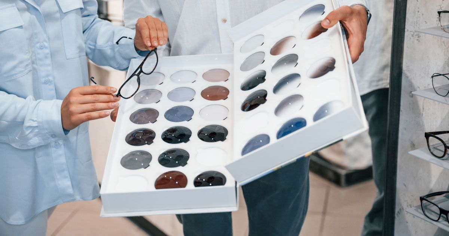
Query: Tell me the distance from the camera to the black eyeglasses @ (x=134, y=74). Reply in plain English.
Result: Depth: 4.8 ft.
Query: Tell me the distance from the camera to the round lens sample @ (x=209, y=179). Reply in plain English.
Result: Depth: 4.1 ft.
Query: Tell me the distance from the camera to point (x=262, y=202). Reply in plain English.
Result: Depth: 5.4 ft.
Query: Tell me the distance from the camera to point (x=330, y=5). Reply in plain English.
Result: Depth: 4.5 ft.
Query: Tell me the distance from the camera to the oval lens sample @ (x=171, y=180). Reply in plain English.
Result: Depth: 4.1 ft.
